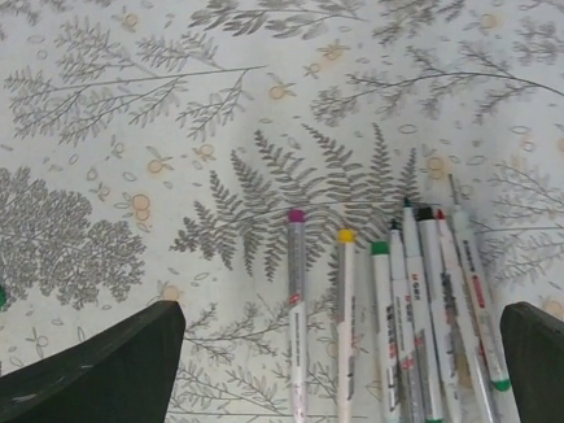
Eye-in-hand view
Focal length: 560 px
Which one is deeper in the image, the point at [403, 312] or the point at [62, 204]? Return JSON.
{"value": "point at [62, 204]"}
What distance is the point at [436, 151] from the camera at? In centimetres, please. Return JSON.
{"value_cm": 33.1}
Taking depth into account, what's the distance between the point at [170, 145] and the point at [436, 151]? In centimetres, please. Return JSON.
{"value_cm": 16.3}
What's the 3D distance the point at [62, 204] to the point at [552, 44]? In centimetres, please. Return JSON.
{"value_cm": 31.7}
